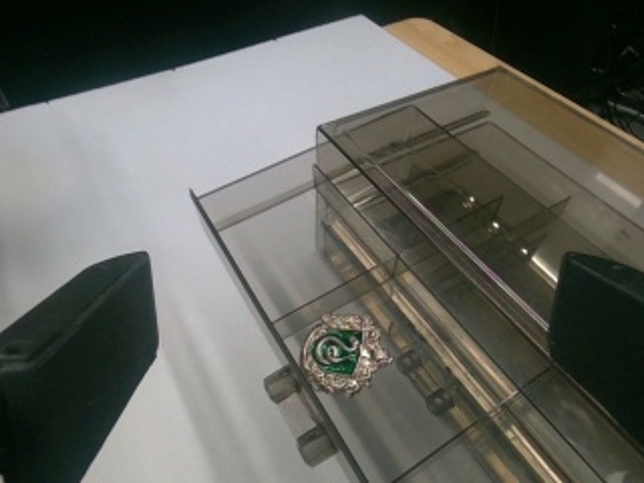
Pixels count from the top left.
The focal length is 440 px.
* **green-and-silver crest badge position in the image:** (343, 353)
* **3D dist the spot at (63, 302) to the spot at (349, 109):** 15 inches.
